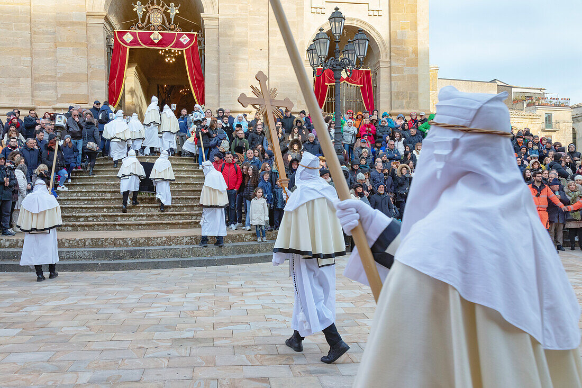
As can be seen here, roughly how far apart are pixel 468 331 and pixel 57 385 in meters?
3.74

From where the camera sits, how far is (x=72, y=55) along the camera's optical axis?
19.1m

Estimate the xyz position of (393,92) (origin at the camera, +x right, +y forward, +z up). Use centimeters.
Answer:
(506, 2262, 497)

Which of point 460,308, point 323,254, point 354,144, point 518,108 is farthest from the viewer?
point 518,108

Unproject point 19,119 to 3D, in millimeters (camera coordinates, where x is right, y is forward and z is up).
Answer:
(-9013, 15273, 2457)

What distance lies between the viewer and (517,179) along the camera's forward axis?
5.08ft

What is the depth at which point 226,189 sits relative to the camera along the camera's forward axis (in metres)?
11.4

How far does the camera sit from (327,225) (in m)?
4.95

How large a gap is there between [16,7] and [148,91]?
9057 mm

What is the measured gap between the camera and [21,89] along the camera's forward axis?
18797 mm

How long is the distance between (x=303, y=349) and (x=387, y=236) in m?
3.22

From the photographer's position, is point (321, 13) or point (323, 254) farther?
point (321, 13)

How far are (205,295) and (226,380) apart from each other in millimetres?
3417

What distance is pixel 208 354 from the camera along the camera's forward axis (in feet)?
15.1

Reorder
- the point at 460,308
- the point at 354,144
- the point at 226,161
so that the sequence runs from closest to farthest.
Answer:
the point at 460,308 < the point at 226,161 < the point at 354,144

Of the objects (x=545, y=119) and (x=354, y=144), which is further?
(x=545, y=119)

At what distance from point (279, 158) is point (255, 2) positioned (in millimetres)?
17006

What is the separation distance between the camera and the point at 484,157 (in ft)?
5.01

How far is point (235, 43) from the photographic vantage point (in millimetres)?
20109

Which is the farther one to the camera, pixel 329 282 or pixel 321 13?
pixel 321 13

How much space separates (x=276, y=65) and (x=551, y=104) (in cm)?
3877

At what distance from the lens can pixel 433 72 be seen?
3450cm

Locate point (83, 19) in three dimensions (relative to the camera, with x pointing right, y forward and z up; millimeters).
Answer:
(-8661, 19203, 7260)
